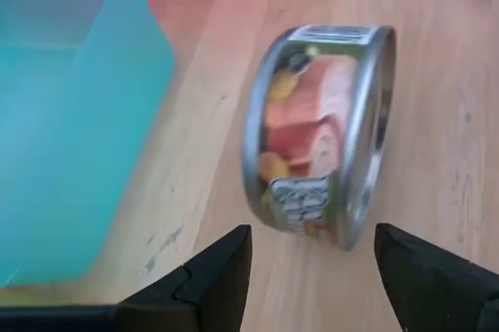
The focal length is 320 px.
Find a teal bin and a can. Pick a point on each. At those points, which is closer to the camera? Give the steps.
Teal bin: at (44, 229), depth ≈ 15.2 cm
Can: at (322, 96), depth ≈ 8.8 cm
Compare the depths: 8.8 < 15.2
Closer: can
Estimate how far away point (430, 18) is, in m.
0.188
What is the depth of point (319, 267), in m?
0.153
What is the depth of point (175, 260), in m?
0.172
